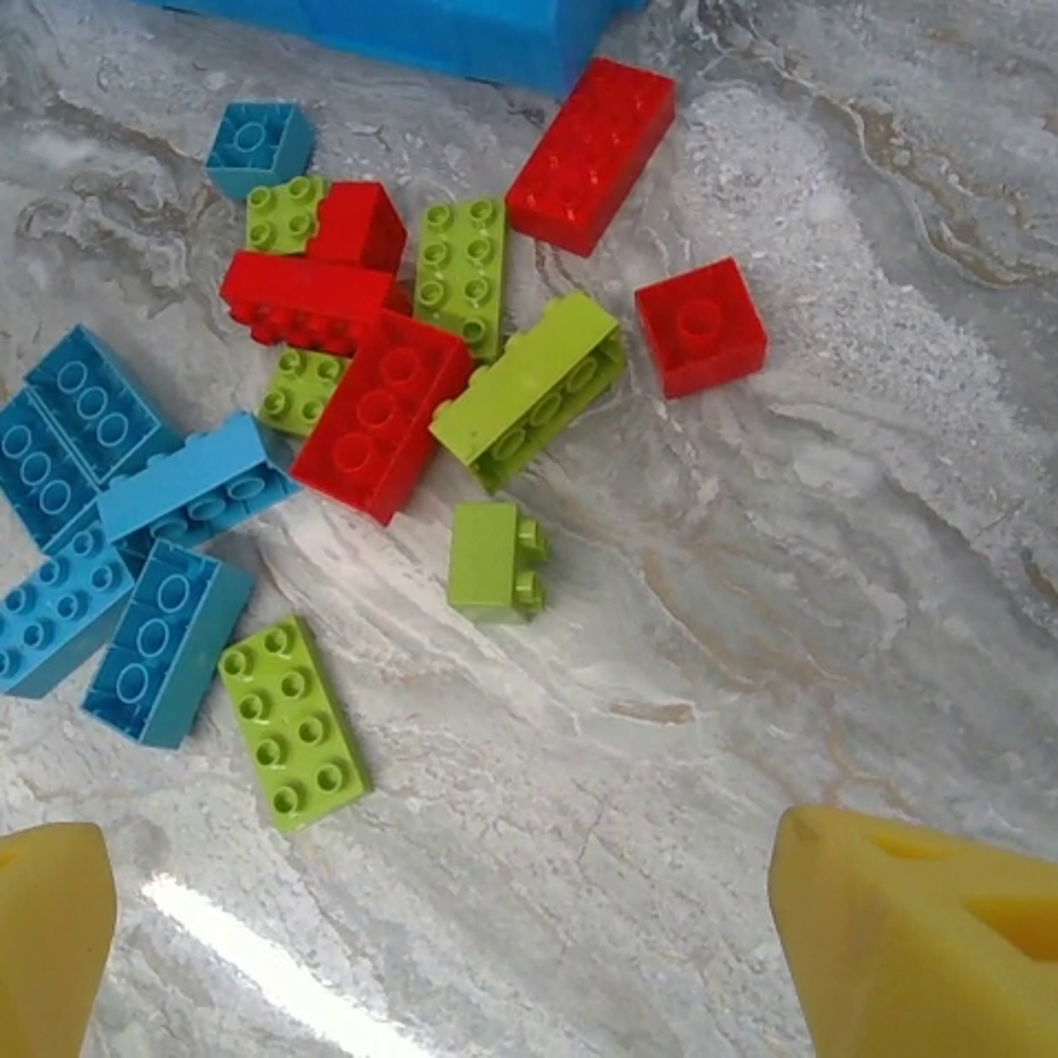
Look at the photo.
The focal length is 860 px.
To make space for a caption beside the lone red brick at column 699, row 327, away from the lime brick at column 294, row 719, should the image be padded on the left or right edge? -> right
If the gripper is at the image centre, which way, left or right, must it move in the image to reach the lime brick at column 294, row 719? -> left
